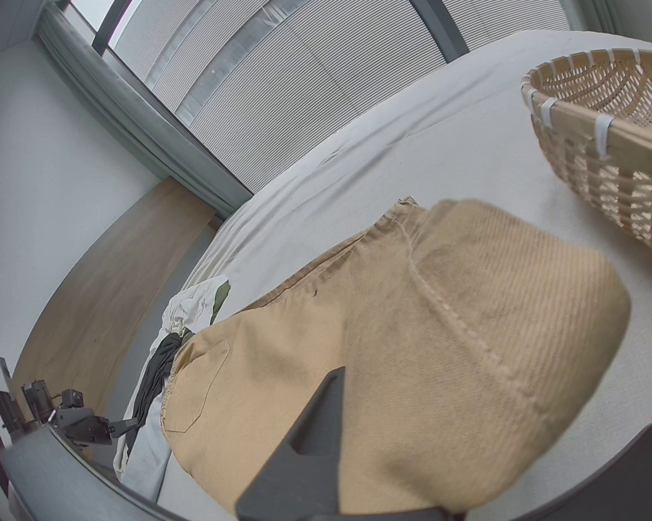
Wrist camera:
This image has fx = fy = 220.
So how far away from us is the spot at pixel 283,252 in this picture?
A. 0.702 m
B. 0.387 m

B.

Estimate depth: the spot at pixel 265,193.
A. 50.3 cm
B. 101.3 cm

B.

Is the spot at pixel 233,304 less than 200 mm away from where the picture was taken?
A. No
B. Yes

A.

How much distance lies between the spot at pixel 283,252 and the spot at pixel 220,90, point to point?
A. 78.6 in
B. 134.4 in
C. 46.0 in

C.

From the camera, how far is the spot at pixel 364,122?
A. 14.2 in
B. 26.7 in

B.

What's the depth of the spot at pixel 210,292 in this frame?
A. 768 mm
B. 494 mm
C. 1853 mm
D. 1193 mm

B.

